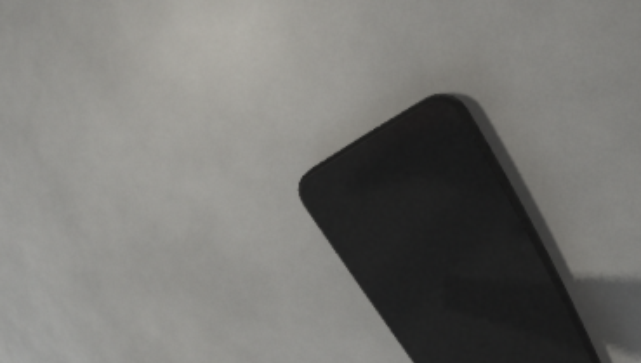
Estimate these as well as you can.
Query: How far away does the phone located at <455, 268> sit from the point where this was shot in inches? Reply in plain English.
Result: Somewhere near 6.6 in.
Query: Does the surface at <409, 250> appear closer to the camera than the surface at <634, 68> in this picture? Answer yes or no.
Result: no
Query: Checking: how far is the surface at <190, 122> from my camera right now in inches? Reply in plain English.
Result: 7.9 in, roughly.
Query: does the surface at <485, 174> sit further than 8 in away from the lens
Answer yes or no.
Result: no
